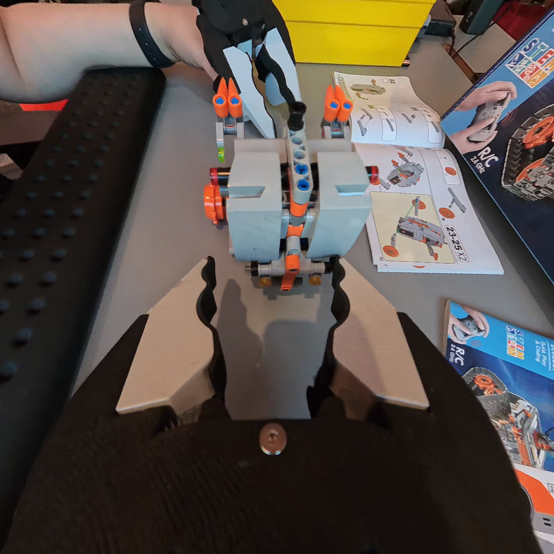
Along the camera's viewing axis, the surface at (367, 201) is 11.0 centimetres out.
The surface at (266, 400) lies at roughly 16.5 centimetres from the camera.
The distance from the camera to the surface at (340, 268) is 12.0 centimetres.
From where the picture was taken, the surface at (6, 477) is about 12.6 centimetres away.
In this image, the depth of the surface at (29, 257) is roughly 18.3 centimetres.
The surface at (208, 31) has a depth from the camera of 23.5 centimetres.
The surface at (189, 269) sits 20.9 centimetres from the camera.
